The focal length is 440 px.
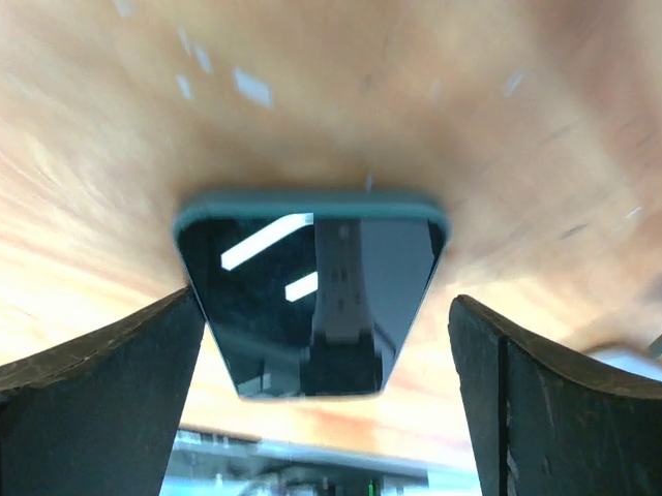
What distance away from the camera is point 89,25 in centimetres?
7.9

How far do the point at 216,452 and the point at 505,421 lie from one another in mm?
289

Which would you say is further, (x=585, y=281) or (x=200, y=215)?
(x=585, y=281)

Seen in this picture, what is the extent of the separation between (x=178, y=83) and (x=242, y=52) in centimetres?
1.5

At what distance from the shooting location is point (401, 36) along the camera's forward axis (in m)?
0.084

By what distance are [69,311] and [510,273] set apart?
155mm

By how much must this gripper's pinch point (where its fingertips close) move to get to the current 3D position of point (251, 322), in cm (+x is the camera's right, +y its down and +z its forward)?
(-2.5, 0.9, 0.6)

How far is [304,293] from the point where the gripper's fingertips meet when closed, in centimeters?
0.9

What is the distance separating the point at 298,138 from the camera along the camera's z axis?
0.102 meters

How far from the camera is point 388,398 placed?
0.260 metres

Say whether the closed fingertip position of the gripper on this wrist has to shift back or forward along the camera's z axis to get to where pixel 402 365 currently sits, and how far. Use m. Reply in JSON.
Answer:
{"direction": "forward", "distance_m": 0.069}

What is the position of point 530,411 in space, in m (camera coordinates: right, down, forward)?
(0.038, 0.031, 0.083)

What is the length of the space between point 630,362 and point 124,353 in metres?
0.242

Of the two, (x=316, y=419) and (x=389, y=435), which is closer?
(x=316, y=419)

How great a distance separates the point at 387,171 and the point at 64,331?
137mm

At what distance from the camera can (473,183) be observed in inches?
4.63

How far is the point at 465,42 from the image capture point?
8.5cm

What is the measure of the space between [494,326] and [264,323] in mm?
81

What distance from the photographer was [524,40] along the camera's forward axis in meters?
0.086

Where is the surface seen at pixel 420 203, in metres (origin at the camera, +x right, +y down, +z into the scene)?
(0.024, -0.012, 0.118)

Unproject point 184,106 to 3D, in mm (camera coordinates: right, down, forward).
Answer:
(-31, -30, 93)

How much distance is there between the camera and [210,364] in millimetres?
200

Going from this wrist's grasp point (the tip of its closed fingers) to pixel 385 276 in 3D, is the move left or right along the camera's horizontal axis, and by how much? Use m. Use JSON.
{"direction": "right", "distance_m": 0.019}

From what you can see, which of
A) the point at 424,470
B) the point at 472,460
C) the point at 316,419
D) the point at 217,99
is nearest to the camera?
the point at 217,99

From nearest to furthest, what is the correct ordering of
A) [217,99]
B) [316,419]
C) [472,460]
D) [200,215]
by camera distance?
[217,99] < [200,215] < [316,419] < [472,460]

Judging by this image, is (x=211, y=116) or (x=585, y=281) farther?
(x=585, y=281)

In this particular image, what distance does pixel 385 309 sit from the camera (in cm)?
15.6
